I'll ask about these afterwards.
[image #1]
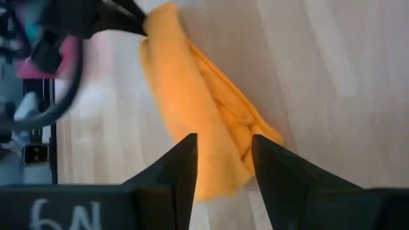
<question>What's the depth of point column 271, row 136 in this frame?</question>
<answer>6.1in</answer>
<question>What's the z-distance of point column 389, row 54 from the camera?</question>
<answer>4.7in</answer>
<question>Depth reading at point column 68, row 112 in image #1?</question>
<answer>17.7in</answer>
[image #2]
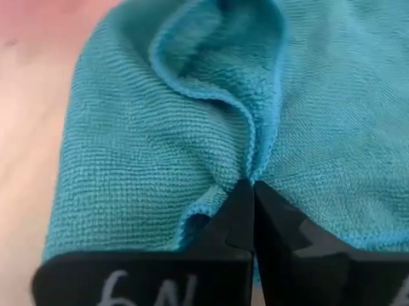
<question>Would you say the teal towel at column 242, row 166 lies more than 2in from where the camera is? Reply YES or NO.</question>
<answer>YES</answer>
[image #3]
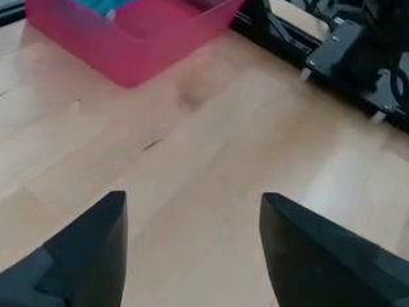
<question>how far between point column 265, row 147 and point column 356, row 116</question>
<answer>6.8in</answer>
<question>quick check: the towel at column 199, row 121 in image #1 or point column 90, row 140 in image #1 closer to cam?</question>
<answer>the towel at column 199, row 121 in image #1</answer>
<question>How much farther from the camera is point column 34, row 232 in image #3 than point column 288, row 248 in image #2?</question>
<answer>9.7in</answer>
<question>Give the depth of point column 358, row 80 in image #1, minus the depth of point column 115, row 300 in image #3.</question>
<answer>1.5in</answer>
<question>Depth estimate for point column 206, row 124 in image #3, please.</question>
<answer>18.3in</answer>
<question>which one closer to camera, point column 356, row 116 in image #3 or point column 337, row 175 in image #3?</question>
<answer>point column 337, row 175 in image #3</answer>
